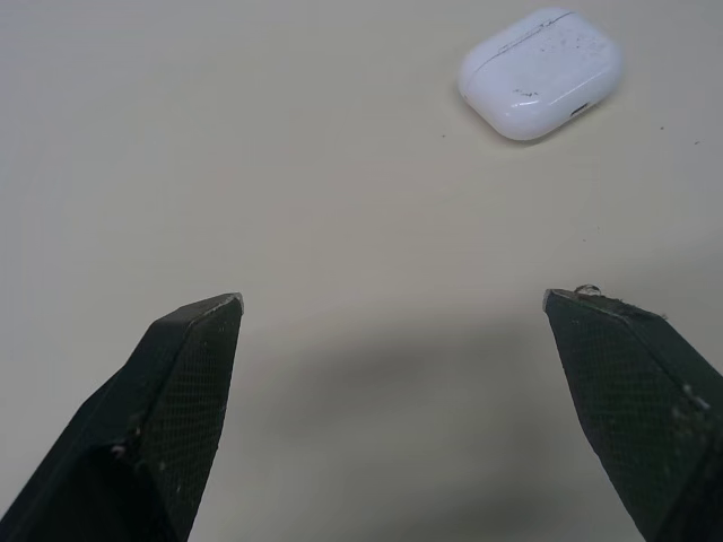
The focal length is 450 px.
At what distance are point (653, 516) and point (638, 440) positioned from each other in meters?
0.010

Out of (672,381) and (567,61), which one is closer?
(672,381)

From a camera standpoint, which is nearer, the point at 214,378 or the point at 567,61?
the point at 214,378

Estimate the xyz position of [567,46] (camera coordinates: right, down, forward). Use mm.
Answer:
(71, -78, 151)

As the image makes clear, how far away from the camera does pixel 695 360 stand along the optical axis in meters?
0.064

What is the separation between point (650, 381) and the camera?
0.066 metres

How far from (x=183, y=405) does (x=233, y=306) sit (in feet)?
0.099

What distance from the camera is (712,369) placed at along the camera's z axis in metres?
0.062

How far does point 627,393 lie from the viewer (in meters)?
0.071

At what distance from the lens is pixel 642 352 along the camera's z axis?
0.222 ft

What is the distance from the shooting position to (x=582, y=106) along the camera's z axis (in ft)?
0.480

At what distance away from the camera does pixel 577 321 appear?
0.283 ft

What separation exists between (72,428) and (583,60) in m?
0.172

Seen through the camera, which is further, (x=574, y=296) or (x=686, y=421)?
(x=574, y=296)

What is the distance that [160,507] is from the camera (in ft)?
0.200

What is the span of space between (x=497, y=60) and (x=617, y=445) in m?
0.131

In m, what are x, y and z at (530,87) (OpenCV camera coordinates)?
(0.057, -0.062, 0.147)

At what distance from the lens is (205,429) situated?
7.5 cm

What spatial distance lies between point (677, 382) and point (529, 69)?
12.3 cm

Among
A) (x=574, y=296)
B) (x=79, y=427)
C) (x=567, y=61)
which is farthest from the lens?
(x=567, y=61)

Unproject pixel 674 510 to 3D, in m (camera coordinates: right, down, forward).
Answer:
(0.044, 0.033, 0.061)

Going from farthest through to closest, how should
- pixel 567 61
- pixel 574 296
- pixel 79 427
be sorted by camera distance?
pixel 567 61
pixel 574 296
pixel 79 427

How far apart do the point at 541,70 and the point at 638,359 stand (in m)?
0.116
